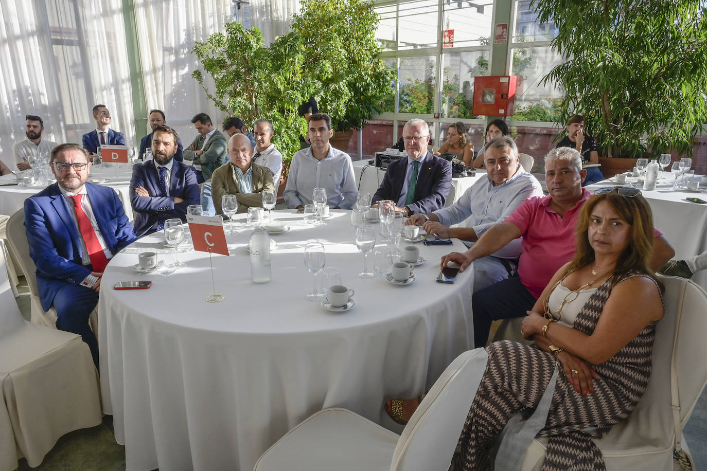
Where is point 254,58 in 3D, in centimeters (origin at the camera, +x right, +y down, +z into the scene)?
(-139, -251, 645)

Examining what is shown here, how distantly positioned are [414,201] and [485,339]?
1.44 metres

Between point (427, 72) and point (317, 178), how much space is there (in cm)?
579

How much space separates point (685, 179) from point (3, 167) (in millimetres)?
7372

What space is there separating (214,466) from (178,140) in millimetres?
4531

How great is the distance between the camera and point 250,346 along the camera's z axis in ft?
4.83

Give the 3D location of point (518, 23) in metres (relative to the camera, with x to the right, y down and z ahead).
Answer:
(2.73, -3.49, 7.51)

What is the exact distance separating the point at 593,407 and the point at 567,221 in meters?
1.12

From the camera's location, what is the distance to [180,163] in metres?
3.62

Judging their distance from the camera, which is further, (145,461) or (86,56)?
(86,56)

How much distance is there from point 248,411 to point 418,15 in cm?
891

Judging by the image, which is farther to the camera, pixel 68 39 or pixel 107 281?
pixel 68 39

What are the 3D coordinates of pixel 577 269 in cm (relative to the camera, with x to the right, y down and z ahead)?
(89, 14, 182)

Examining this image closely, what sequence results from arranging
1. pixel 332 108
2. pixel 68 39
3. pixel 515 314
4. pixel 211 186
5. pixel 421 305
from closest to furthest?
pixel 421 305, pixel 515 314, pixel 211 186, pixel 68 39, pixel 332 108

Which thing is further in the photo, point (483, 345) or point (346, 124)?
point (346, 124)

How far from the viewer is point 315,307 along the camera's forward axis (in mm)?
1656

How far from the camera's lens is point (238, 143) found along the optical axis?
11.6 ft

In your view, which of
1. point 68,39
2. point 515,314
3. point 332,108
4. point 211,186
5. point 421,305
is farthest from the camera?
point 332,108

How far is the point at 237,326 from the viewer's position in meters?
1.51

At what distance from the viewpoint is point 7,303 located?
2.10 m

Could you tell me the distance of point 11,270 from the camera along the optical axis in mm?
3338

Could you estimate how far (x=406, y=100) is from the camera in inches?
368

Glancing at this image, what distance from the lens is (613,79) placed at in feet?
17.7
